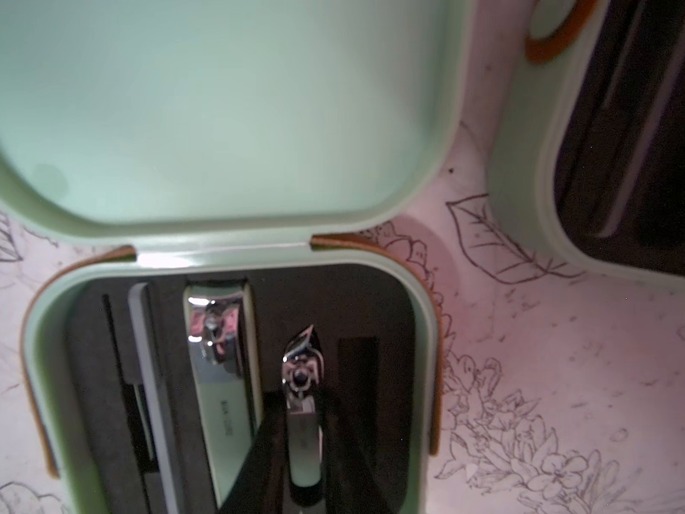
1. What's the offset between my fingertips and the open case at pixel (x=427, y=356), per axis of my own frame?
Right 0.037 m, up 0.021 m, forward 0.004 m.
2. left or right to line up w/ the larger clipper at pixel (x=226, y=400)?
Left.
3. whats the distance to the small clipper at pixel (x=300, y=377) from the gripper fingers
~0.017 m.
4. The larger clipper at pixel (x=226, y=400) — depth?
~0.086 m.
